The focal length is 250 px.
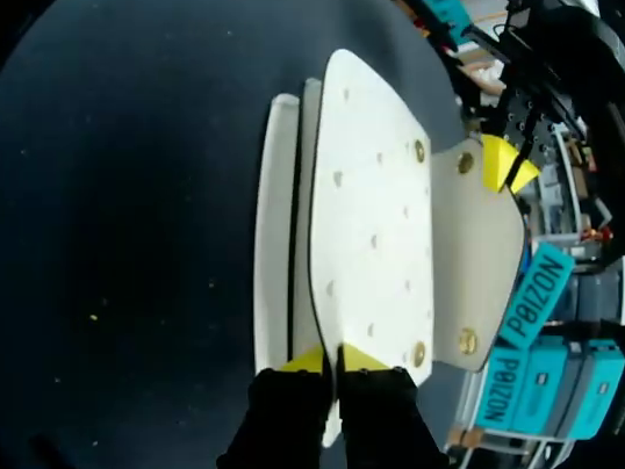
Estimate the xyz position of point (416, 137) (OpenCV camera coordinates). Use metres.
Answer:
(0.077, -0.076, 0.167)

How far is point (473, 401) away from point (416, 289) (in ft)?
2.935

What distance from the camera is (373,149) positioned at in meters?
0.125

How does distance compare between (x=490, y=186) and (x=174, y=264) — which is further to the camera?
(x=490, y=186)

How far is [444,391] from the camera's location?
0.992 feet

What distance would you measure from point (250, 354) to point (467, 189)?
19.9 cm

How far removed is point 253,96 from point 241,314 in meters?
0.134

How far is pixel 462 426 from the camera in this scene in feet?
1.965

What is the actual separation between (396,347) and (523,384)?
907 millimetres

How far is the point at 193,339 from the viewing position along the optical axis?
107 millimetres

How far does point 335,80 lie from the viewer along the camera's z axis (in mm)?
106

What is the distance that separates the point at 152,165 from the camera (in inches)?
4.01

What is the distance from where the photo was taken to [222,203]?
0.413 feet

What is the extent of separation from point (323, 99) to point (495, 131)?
12.5 centimetres

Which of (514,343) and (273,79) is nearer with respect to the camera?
(273,79)

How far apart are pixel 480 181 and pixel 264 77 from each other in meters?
0.179

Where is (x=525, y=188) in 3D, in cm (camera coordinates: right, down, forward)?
(215.7, -53.1, 180.3)

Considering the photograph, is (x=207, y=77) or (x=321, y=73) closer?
(x=207, y=77)

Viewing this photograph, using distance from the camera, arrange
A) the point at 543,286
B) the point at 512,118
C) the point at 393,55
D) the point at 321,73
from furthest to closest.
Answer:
the point at 543,286, the point at 393,55, the point at 321,73, the point at 512,118

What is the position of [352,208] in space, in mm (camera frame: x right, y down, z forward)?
(18, -12, 109)

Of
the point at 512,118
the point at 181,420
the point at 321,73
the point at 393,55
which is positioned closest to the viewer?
the point at 181,420

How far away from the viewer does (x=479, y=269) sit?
15.7cm

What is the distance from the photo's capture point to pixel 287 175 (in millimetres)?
149
